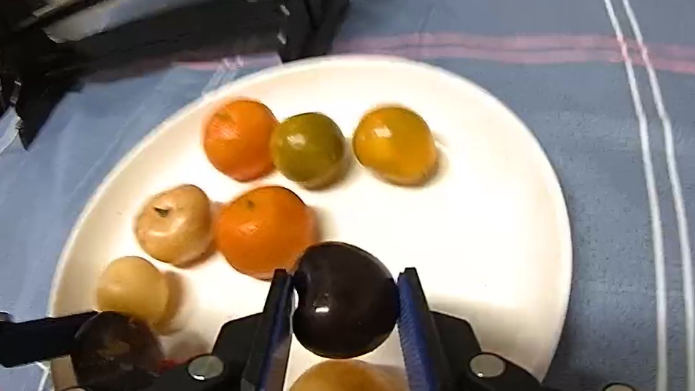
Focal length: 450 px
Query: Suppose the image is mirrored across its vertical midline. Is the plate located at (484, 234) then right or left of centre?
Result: Left.
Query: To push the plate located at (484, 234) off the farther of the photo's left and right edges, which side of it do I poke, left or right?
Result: Right.
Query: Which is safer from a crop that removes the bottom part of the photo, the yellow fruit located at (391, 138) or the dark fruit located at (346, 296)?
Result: The yellow fruit.
